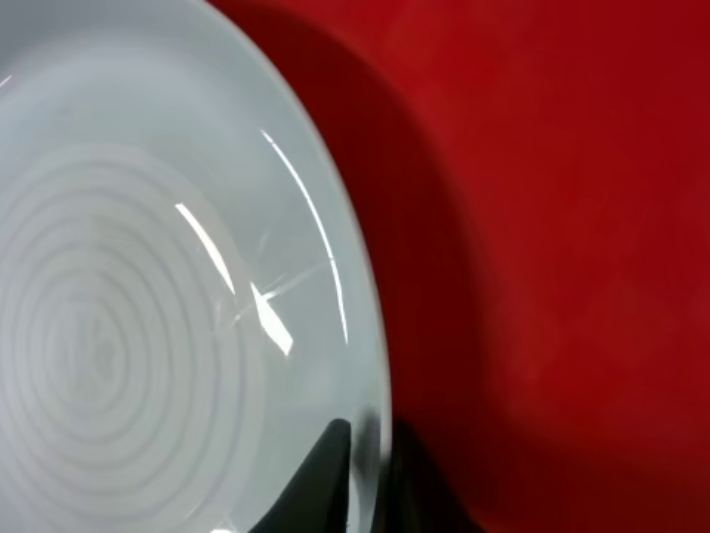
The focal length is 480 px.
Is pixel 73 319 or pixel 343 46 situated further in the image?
pixel 73 319

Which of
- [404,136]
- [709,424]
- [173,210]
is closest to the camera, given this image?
[709,424]

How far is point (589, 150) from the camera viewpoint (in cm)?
8.4

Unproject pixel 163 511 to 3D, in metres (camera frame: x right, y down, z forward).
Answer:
(-0.049, 0.062, 0.123)

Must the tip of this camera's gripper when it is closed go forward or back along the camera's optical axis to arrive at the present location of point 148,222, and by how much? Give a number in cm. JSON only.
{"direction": "forward", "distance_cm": 2.8}

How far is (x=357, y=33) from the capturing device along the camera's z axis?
0.103m

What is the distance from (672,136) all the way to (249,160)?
0.083 meters

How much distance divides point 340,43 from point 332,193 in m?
0.033

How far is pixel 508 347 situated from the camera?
9.1 cm

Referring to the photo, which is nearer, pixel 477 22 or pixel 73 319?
pixel 477 22

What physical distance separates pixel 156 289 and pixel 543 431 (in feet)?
0.314

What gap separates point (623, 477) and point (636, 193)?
5.0 cm

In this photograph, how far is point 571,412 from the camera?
0.086 m

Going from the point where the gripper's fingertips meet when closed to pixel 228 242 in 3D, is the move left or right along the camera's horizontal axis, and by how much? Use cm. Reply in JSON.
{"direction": "left", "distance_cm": 3.2}

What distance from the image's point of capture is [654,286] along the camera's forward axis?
80mm

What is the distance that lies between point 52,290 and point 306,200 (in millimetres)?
87

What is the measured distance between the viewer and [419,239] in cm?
9.8

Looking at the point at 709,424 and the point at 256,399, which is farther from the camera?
the point at 256,399

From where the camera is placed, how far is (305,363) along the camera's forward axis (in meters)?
0.106

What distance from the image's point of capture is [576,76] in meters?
0.085

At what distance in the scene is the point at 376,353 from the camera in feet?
0.316

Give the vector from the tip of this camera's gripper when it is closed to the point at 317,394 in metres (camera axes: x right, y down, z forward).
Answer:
(-0.011, -0.007, 0.009)

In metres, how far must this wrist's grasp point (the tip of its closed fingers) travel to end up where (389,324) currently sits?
0.024

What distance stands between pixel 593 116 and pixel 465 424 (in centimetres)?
6.3

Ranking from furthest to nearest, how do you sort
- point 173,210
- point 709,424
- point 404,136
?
point 173,210, point 404,136, point 709,424

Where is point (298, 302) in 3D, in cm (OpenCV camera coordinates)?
(-1.2, 0.8, 10.6)

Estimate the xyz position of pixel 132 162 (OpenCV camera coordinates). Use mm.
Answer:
(-57, -27, 124)
